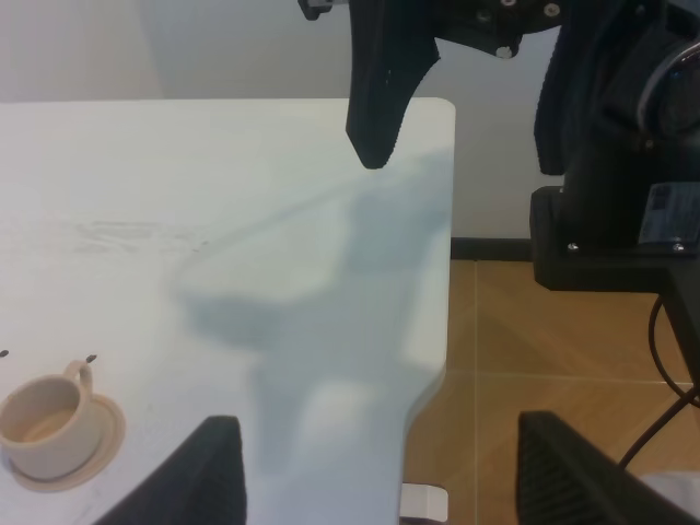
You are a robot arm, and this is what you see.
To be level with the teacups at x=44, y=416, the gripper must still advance 22.7 centimeters.
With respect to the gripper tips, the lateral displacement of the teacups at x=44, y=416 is 18.6 centimeters to the left.
